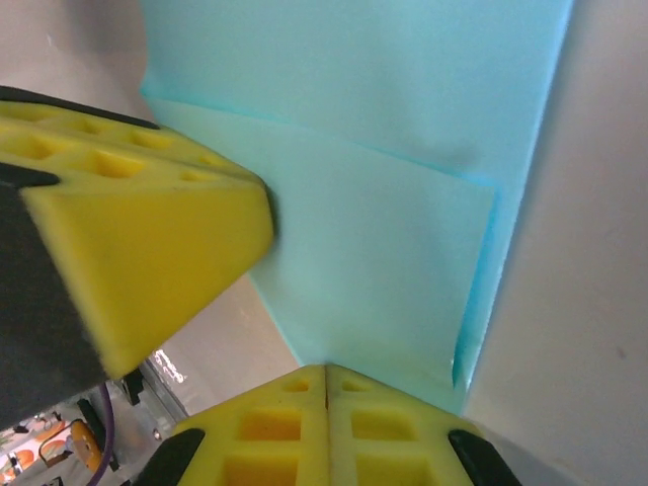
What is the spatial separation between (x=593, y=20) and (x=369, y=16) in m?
0.03

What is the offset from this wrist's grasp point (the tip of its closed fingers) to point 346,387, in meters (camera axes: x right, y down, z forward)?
(0.004, -0.004, -0.013)

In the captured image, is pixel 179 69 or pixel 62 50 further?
pixel 62 50

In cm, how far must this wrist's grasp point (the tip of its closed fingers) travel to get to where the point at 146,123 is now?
7.9

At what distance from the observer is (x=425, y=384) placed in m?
0.07

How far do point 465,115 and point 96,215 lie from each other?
0.173ft

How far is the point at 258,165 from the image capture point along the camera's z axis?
0.277 ft

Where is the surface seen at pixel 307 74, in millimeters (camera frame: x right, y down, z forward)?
(-2, -28, 66)

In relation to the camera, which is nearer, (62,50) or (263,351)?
(263,351)

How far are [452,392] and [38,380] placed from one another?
7.1 centimetres

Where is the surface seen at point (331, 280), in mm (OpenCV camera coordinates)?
(2, 8, 81)

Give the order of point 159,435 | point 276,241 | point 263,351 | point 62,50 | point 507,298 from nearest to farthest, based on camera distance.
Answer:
point 507,298, point 276,241, point 263,351, point 62,50, point 159,435

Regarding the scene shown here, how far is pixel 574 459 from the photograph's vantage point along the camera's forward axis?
2.20 inches

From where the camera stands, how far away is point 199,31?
0.08 m

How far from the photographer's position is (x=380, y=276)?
0.233 ft

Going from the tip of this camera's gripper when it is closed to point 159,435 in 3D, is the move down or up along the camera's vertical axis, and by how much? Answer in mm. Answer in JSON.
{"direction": "down", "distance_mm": 98}

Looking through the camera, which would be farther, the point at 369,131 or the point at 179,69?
the point at 179,69

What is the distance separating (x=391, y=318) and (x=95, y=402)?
653mm

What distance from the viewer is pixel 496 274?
0.06 meters

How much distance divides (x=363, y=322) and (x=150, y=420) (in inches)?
10.64

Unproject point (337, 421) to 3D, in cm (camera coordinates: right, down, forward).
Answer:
(0.3, 3.0, 6.6)

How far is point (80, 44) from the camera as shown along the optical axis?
0.14m

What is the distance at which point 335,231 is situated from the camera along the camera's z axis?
0.07 metres

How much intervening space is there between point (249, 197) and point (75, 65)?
11.9 centimetres

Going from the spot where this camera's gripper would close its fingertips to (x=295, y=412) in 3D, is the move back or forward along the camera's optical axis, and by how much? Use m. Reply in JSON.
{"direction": "back", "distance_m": 0.023}

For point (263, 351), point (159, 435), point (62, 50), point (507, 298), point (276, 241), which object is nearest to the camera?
point (507, 298)

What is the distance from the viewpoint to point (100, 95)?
13.9cm
